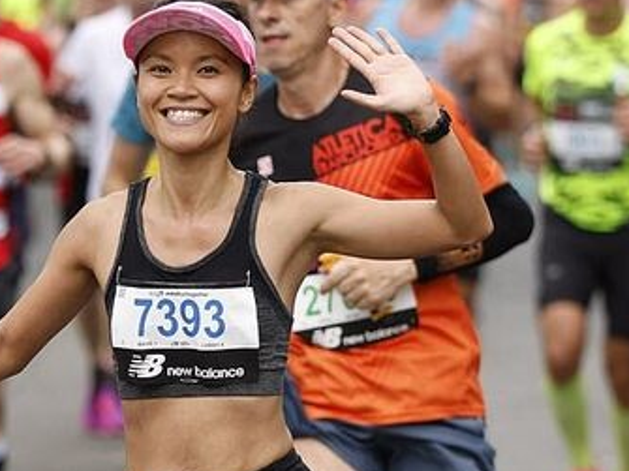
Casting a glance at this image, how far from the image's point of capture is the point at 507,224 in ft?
41.2

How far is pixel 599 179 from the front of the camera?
64.3ft

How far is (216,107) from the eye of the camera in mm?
10494

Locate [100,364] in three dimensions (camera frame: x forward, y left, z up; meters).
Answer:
(23.92, 0.95, -0.57)

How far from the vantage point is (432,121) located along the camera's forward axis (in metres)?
10.4

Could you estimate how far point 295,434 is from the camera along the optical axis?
42.7 ft

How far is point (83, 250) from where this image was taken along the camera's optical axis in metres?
10.8

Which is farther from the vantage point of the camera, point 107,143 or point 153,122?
point 107,143

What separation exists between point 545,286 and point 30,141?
2.07m

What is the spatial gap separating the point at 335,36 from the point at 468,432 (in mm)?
2402

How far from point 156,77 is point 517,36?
84.6 feet

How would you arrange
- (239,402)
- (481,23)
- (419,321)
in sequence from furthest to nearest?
(481,23) > (419,321) > (239,402)

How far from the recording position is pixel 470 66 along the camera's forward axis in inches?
860

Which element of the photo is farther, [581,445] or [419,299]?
[581,445]

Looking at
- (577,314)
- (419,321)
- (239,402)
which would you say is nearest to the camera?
(239,402)

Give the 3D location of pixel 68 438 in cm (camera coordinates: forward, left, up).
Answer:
(2431, 111, -91)

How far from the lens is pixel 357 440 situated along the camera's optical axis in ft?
42.4

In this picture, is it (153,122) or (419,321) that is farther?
(419,321)

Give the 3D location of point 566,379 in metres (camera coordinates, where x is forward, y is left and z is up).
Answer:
(19.38, -0.90, -0.52)

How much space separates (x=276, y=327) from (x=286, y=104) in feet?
8.21

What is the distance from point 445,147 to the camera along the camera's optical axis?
34.5ft

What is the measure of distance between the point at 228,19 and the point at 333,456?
2.61 m

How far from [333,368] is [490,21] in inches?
399
